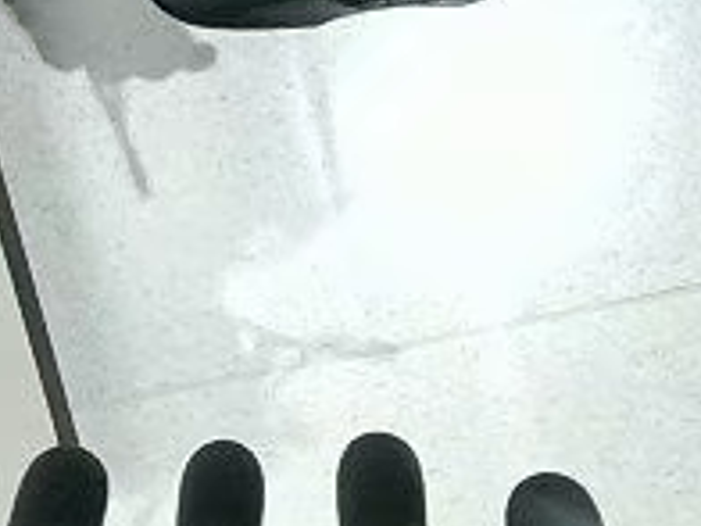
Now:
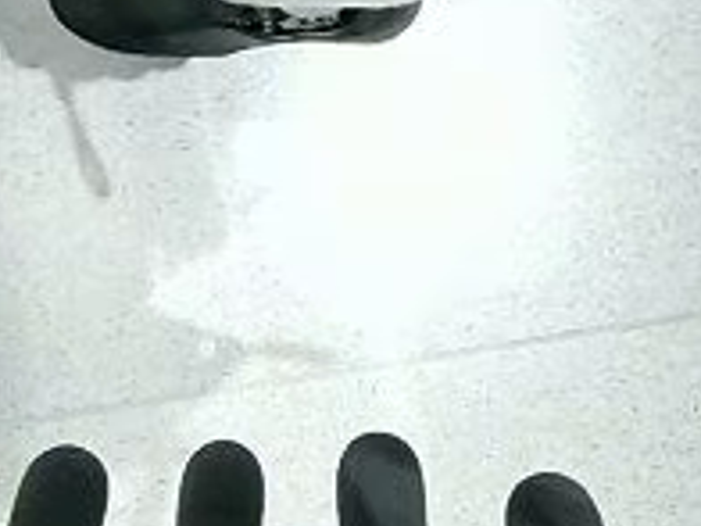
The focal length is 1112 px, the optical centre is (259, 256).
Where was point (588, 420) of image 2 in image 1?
[696, 377]
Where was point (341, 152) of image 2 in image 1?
[435, 116]
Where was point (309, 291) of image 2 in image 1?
[407, 258]
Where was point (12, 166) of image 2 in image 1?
[109, 147]
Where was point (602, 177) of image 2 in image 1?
out of view
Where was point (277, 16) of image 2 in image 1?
out of view
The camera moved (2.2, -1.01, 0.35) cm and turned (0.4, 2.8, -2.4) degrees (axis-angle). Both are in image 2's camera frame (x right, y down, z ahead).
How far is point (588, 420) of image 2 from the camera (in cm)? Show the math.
Match in image 1: (696, 377)
Lens distortion: too large to triangulate
Depth by eye ~ 59.9 cm
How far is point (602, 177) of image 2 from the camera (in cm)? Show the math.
Match in image 1: out of view, so can't triangulate
Depth by eye ~ 57.0 cm
